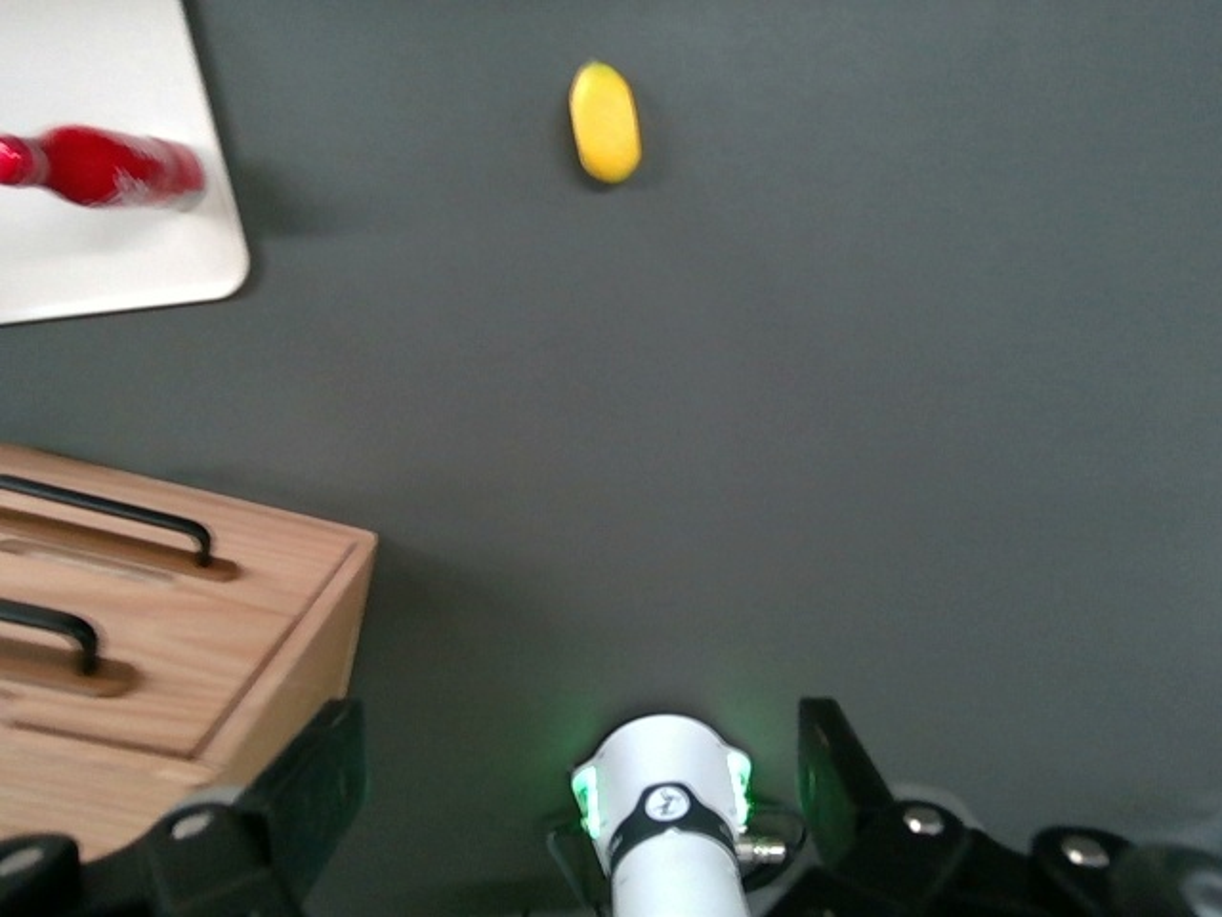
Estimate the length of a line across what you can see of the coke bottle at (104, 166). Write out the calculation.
True size ≈ 4.7 cm
Endpoints: (104, 130), (104, 207)
Size in pixels = 207 − 130 = 77 px
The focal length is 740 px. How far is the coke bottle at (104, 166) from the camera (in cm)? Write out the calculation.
Distance = focal length × true size / size in pixels = 740 × 4.7 / 77 = 45.2 cm
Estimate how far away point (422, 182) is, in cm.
59.0
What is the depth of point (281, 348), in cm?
62.1
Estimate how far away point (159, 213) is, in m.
0.581
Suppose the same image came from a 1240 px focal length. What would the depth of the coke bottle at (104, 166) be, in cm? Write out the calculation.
Distance = focal length × true size / size in pixels = 1240 × 4.7 / 77 = 75.7 cm
